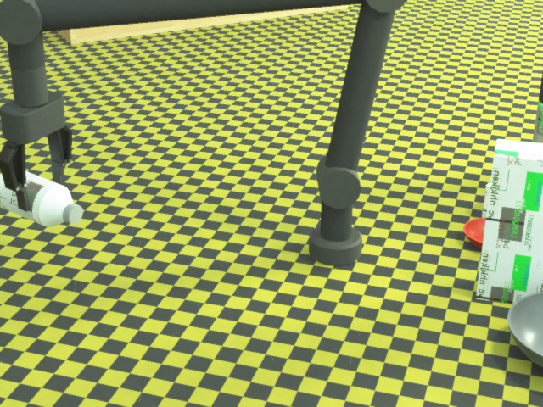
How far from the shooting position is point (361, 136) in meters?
1.31

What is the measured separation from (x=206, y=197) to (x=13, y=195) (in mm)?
370

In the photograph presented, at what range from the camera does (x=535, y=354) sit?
3.622 ft

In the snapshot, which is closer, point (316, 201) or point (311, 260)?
point (311, 260)

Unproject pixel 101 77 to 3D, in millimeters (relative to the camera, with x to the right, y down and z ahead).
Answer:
(-419, -311, 2201)

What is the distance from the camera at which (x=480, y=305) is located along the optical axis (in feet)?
4.21

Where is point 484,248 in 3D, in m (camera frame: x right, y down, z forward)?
(0.301, 0.063, 1.260)

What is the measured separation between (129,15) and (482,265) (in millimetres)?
604

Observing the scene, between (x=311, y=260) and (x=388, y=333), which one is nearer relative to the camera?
(x=388, y=333)

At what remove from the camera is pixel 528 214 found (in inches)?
48.05

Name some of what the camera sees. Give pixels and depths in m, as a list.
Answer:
- bottle (42, 202): 1.328 m

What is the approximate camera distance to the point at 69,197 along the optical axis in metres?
1.36

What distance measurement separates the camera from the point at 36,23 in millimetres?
1191

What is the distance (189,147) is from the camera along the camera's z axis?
1803 mm

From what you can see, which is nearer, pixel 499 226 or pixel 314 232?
pixel 499 226

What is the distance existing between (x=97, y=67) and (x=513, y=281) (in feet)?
4.45

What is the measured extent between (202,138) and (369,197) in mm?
421

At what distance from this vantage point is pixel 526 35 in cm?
256.3
